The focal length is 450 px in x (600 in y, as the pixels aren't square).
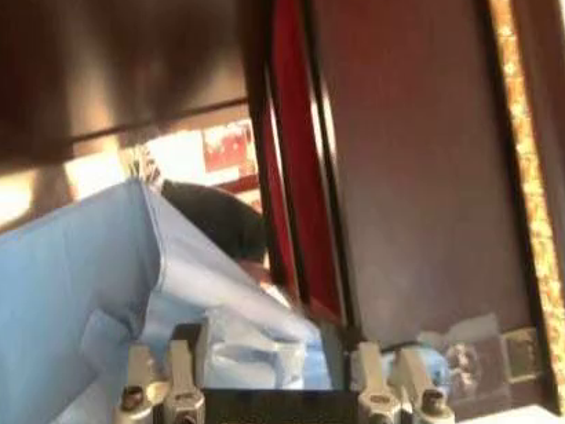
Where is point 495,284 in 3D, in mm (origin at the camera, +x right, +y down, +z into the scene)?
(155, 39, 345)

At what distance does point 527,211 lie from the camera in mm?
341

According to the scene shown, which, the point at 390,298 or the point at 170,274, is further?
the point at 390,298

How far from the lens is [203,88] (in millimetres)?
942

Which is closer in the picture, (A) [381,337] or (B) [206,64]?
(A) [381,337]

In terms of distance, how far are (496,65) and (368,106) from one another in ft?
0.328

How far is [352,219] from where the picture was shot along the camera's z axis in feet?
1.103

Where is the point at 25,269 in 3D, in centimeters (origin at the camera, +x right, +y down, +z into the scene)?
(-17.5, 2.9, 29.1)

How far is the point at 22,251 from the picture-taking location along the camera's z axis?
291 mm

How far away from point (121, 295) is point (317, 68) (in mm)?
192

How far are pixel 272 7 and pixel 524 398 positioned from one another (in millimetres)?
538

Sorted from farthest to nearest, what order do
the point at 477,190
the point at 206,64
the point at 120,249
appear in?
the point at 206,64 > the point at 477,190 > the point at 120,249

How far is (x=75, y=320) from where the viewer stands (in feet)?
0.967

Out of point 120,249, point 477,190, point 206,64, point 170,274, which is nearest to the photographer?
point 170,274

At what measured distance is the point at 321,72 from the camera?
0.340 meters

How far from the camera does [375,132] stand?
34.1cm

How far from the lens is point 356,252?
0.335 metres

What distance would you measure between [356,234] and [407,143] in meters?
0.065

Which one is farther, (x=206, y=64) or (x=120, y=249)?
(x=206, y=64)

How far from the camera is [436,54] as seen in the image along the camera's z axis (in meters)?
0.349

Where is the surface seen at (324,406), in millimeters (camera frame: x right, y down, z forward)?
(13, 46, 145)

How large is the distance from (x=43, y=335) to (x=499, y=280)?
32.5cm

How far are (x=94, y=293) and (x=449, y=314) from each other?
0.253m
